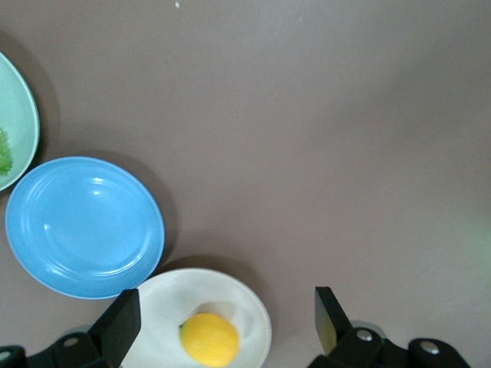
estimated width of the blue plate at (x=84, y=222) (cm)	19.6
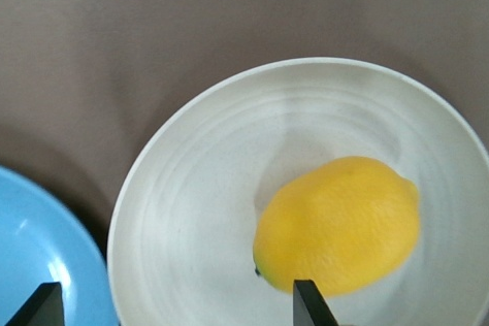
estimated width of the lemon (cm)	5.8
